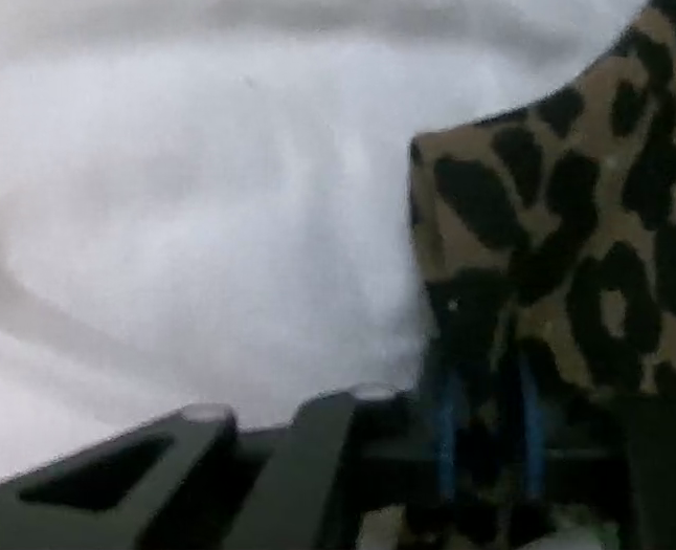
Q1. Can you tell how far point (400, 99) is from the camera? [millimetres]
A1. 132 millimetres

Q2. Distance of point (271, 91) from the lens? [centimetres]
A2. 12.6 centimetres

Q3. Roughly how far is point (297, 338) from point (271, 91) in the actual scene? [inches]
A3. 1.6 inches

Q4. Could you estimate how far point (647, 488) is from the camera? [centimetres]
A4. 7.7 centimetres

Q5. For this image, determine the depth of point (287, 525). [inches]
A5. 3.0 inches

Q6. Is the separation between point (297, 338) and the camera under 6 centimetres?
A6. no

